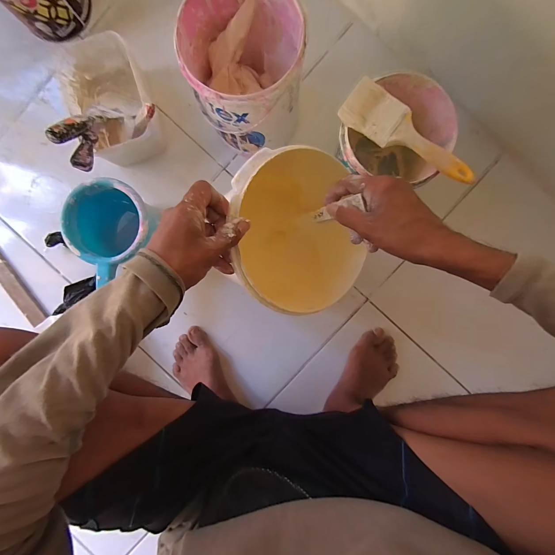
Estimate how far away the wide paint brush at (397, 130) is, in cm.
37.7
